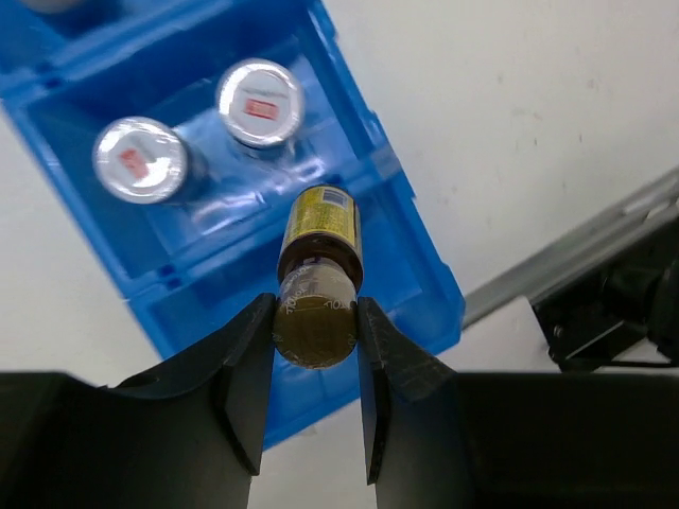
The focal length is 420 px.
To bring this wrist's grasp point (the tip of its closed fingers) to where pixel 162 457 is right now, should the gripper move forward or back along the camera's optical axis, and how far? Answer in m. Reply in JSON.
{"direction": "back", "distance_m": 0.090}

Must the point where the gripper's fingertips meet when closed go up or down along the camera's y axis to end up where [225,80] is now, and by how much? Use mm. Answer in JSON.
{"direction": "up", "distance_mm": 144}

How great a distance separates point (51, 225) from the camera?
1.253ft

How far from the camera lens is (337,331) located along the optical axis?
0.134m

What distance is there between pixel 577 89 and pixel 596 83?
23 millimetres

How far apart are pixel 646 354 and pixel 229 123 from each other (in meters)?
0.512

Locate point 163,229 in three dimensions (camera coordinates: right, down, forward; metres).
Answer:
(-0.159, -0.027, 0.393)

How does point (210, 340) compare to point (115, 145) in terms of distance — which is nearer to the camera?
point (210, 340)

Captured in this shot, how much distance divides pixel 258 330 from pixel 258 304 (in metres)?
0.018

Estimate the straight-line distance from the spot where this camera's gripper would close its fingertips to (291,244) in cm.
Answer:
3.5

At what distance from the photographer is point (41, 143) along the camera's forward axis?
273 mm

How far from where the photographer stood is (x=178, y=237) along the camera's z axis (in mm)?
396

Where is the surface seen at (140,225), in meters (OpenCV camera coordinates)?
(-0.167, -0.029, 0.362)

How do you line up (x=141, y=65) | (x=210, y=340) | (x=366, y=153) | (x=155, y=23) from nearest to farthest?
(x=210, y=340)
(x=155, y=23)
(x=141, y=65)
(x=366, y=153)

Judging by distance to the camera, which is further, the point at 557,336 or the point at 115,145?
the point at 557,336

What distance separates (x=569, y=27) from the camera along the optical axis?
0.419 meters

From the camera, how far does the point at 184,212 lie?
39.4cm

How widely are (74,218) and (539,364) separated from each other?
1.534 ft

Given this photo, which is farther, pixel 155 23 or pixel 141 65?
pixel 141 65

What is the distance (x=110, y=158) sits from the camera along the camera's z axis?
11.41 inches

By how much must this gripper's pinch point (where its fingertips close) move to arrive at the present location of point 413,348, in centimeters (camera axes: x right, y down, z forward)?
(2.4, 0.4, -5.5)

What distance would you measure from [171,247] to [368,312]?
0.319 metres

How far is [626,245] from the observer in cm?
45.8

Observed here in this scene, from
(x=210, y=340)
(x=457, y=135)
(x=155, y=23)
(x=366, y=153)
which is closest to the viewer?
(x=210, y=340)

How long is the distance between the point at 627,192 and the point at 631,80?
4.63 inches

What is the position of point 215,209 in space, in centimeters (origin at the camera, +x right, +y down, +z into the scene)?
(-11.0, -4.7, 39.7)

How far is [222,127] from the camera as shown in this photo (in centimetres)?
38.8
